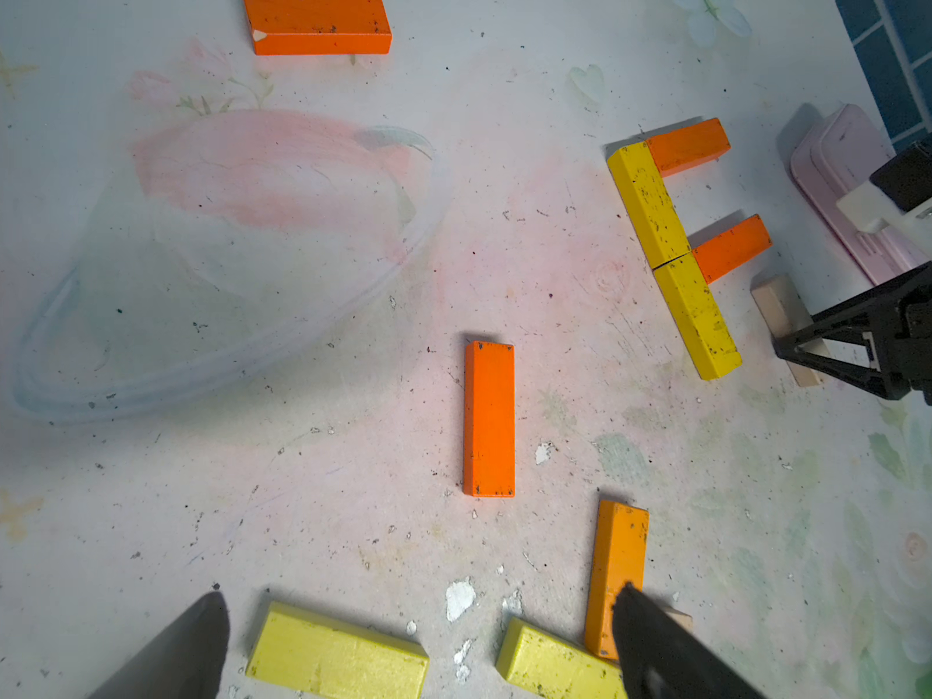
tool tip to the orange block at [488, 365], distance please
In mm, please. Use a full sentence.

Measured at the fingertips, my distance to the orange block at [488, 365] is 162 millimetres.

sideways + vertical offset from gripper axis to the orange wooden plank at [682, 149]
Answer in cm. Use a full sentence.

To center the orange wooden plank at [682, 149] on the tool axis, the gripper moves 21.0 centimetres right and 9.4 centimetres up.

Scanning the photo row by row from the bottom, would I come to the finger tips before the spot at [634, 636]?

No.

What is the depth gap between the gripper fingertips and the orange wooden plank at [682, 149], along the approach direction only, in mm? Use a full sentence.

The along-axis distance from the fingertips to the orange wooden plank at [682, 149] works out to 293 millimetres.

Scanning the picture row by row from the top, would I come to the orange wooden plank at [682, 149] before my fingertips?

Yes.

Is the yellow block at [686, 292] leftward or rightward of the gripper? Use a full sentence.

Compared with the jaws, the yellow block at [686, 292] is off to the right.

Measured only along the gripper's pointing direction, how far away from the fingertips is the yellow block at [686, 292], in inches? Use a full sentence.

The axial distance from the jaws to the yellow block at [686, 292] is 8.8 inches.

